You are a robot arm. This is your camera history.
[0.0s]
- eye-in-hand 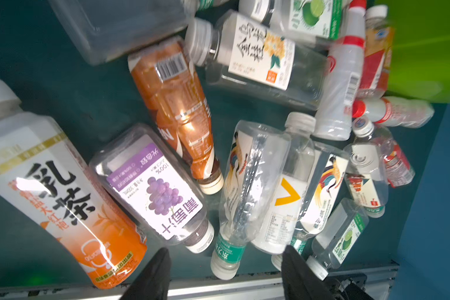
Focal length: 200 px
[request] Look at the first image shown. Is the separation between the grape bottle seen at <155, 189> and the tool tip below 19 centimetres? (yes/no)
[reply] Yes
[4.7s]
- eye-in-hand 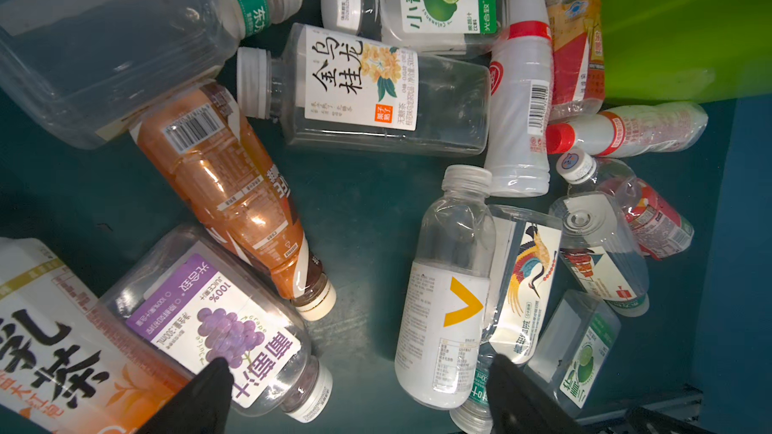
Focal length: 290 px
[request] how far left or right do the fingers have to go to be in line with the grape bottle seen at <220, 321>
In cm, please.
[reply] 8.6 centimetres to the left
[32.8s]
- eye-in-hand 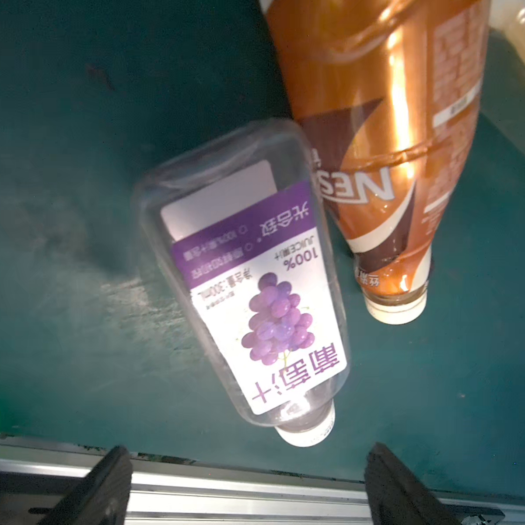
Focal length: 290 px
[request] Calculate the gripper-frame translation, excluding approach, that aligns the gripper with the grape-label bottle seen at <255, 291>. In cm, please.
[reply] 0.4 centimetres to the right / 3.1 centimetres up
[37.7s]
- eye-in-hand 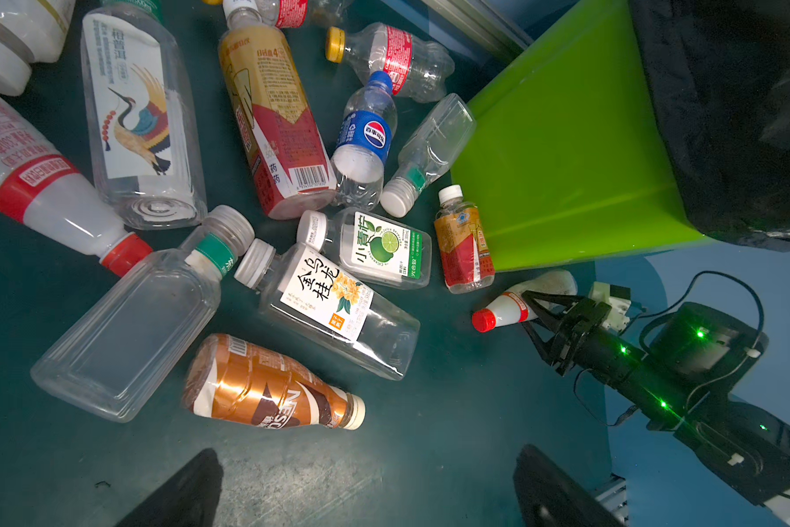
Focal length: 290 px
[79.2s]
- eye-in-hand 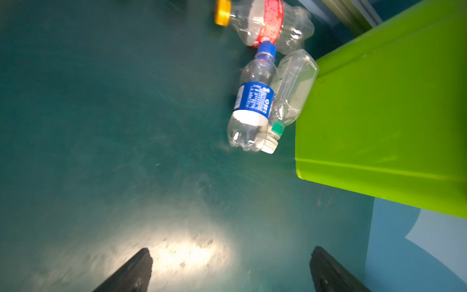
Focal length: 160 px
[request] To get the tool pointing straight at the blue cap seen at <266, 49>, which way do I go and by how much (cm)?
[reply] 5.8 centimetres to the right / 11.0 centimetres up
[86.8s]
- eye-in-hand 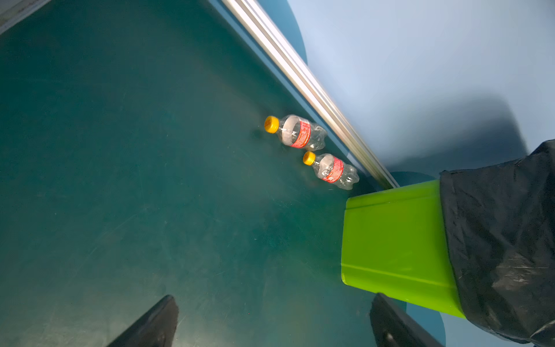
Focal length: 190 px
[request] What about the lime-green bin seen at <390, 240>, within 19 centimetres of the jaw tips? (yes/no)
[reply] No
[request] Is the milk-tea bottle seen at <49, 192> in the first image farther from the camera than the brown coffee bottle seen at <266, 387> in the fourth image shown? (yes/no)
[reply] No
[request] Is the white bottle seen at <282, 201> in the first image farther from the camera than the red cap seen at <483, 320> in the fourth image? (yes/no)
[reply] No
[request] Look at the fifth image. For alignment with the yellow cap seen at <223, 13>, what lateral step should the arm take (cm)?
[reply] 0.7 centimetres to the left
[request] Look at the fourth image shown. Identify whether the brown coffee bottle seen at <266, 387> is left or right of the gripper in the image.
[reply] Left
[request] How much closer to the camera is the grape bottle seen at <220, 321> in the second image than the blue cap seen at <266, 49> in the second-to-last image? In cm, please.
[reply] 6.8 centimetres
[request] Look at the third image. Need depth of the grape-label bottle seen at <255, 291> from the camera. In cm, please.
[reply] 11.7 centimetres
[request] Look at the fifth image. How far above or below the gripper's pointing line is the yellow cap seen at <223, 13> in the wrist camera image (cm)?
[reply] 15.1 centimetres up
